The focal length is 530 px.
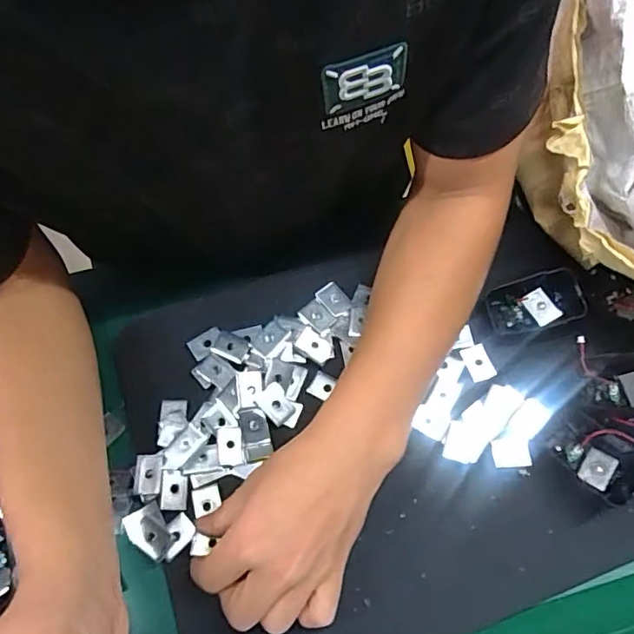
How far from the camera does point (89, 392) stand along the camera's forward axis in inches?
14.09

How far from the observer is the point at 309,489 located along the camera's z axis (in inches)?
12.33

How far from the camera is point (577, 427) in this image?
0.398 m

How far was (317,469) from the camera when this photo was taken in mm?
318

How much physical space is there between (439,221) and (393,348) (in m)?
0.093

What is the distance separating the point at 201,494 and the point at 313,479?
4.48 inches

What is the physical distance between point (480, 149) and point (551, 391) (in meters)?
0.194

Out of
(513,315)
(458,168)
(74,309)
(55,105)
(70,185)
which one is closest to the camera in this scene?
(55,105)

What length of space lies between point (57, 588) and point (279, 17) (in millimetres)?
284

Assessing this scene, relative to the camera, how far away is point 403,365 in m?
0.338

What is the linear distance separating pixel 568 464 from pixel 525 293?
0.136m

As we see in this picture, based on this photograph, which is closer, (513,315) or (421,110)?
(421,110)

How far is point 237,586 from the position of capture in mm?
320

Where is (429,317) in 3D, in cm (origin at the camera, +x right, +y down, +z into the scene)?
(7.4, 0.0, 35.0)

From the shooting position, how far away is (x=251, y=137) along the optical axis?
29.1cm

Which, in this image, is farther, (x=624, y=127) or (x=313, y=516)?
(x=624, y=127)

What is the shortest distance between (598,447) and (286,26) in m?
0.346

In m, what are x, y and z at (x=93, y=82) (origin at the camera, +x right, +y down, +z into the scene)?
(-0.100, -0.105, 0.239)

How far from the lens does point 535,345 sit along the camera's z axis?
42.5 centimetres

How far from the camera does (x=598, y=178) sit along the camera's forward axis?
1.308ft

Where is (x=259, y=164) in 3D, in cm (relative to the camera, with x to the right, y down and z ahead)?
(-3.4, -9.0, 31.5)

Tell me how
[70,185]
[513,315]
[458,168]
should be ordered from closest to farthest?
1. [70,185]
2. [458,168]
3. [513,315]

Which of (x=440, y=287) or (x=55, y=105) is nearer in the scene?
(x=55, y=105)
